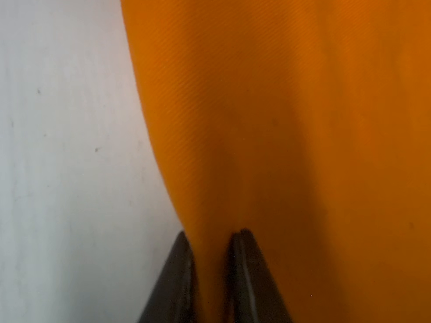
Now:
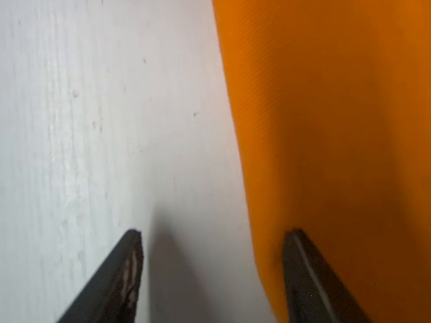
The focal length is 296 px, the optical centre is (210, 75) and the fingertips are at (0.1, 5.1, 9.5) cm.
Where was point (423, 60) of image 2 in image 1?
[314, 96]
